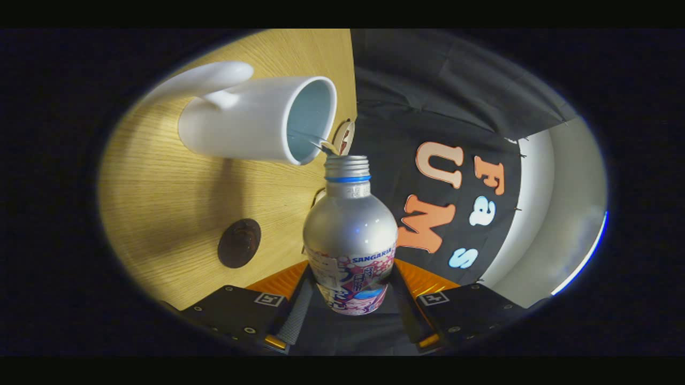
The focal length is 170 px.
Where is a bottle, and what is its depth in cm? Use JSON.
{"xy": [350, 235], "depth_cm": 9.7}
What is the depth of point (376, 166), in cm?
80.6
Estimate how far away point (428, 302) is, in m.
0.066
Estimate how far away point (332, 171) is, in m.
0.104
